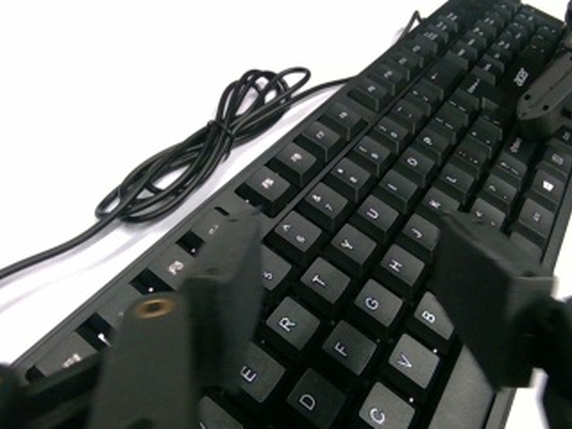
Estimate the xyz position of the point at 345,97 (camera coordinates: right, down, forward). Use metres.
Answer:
(0.031, -0.060, 0.197)

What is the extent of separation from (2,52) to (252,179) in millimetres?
167

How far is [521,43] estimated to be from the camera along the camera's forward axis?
0.848 ft

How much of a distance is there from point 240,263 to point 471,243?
4.9 cm

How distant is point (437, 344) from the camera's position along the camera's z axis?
0.417ft

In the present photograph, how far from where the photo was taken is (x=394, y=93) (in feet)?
0.670

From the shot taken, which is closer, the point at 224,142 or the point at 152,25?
the point at 224,142

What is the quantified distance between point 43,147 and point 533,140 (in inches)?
9.45

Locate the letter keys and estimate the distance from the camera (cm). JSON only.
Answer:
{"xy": [331, 276], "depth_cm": 13.6}

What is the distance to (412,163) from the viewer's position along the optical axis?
17.3cm

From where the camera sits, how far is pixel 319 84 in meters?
0.220

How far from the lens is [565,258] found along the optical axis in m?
0.176

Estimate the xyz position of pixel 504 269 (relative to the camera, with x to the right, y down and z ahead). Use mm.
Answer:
(41, 10, 69)

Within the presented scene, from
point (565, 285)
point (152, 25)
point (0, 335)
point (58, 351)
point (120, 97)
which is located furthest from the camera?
point (152, 25)

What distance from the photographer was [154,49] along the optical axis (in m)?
0.235

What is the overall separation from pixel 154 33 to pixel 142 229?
0.474 ft

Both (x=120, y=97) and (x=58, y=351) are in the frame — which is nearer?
(x=58, y=351)

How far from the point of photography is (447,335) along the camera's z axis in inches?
5.07

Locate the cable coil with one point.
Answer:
[195,152]
